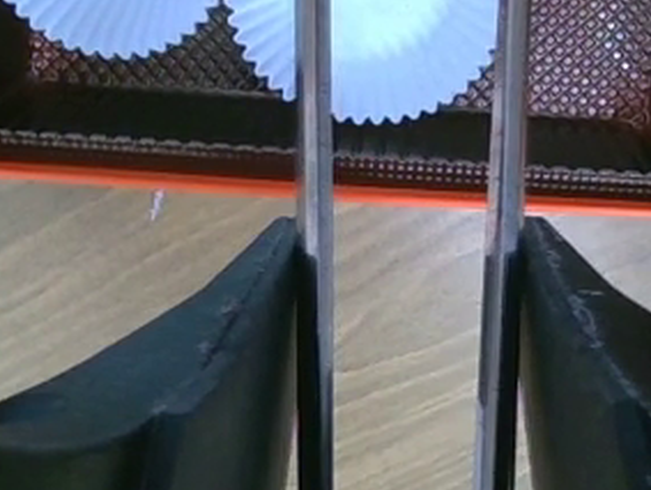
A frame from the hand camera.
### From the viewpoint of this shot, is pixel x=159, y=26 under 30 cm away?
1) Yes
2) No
1) Yes

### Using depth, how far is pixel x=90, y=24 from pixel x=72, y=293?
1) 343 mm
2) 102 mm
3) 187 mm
2) 102 mm

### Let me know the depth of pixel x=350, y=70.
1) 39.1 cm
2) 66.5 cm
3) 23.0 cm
3) 23.0 cm

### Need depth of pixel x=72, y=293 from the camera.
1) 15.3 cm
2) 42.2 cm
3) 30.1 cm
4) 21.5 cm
3) 30.1 cm

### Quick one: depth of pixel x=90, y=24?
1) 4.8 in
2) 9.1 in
2) 9.1 in

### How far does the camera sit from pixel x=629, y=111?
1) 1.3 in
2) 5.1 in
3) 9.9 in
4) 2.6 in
3) 9.9 in

